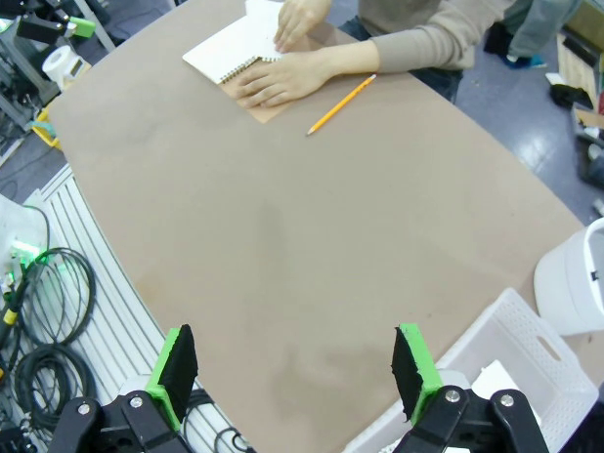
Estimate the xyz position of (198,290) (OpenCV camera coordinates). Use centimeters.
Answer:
(-14.7, 9.1, 48.7)

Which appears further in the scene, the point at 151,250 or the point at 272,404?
the point at 151,250

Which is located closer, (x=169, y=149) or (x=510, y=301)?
(x=510, y=301)

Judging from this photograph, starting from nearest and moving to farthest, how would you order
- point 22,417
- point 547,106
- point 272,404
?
point 272,404
point 22,417
point 547,106

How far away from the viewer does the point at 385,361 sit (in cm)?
42.7

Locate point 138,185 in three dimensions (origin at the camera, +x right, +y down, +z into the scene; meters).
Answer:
(-0.281, -0.071, 0.563)

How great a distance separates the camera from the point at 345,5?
1969 millimetres

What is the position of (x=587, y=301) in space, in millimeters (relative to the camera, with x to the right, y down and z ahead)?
(331, 84, 308)

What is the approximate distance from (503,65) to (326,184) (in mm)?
1907

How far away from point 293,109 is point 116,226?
0.36 metres

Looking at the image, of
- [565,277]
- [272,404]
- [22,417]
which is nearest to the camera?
[565,277]

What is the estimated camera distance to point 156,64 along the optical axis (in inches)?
26.67

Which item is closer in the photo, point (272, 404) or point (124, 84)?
point (272, 404)

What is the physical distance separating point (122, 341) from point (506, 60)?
233.0 cm

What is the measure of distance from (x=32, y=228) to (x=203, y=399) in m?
0.56

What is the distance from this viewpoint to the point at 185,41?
2.282ft

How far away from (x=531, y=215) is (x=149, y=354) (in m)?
0.71

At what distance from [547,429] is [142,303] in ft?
2.36

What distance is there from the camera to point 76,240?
70.6 cm

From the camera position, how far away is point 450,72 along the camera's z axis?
0.81m

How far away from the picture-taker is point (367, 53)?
552mm

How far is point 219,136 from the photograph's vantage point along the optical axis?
581mm

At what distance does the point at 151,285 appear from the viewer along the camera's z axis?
49.6 cm
